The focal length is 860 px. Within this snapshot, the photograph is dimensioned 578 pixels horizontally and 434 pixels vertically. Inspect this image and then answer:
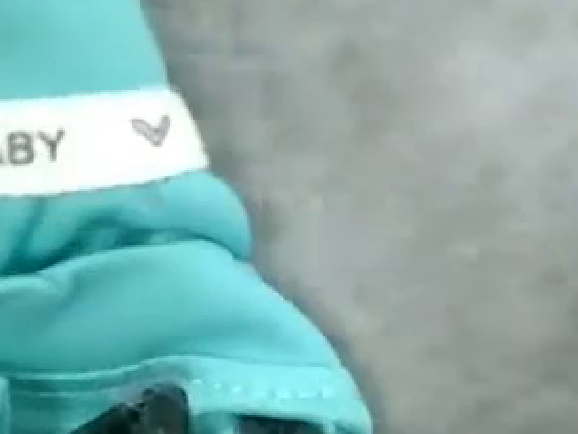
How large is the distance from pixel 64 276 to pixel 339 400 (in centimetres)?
4.1

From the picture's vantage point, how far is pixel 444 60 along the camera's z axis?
0.123 meters

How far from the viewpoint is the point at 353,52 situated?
0.393ft

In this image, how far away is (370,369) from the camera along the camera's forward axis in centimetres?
12.3

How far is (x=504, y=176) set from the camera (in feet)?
0.413

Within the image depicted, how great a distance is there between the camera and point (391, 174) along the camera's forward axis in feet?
0.401

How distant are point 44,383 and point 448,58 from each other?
0.237 ft

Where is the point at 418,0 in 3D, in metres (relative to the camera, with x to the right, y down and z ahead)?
(0.018, -0.029, 0.121)

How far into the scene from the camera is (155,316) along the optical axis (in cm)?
11.2

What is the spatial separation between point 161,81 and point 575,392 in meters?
0.076

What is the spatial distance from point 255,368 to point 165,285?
17 mm

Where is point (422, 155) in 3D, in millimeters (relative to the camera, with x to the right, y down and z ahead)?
(19, -9, 123)

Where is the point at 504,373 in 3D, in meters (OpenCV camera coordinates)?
(0.032, 0.023, 0.128)

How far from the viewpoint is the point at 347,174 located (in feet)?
0.397

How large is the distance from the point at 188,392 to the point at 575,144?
0.066 meters

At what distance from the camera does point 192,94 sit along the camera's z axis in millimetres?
114

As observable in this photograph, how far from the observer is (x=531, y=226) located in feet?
0.418
